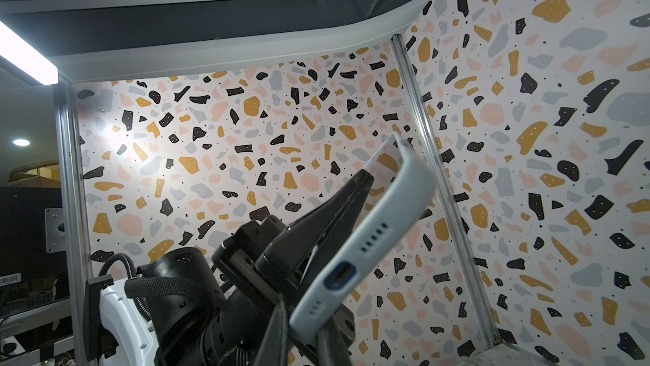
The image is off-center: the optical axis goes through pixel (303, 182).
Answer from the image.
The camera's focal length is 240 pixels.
Give the position of the charging port in the camera frame (x forward, y right, z down), in centimetres.

7.2, 1.1, 2.7

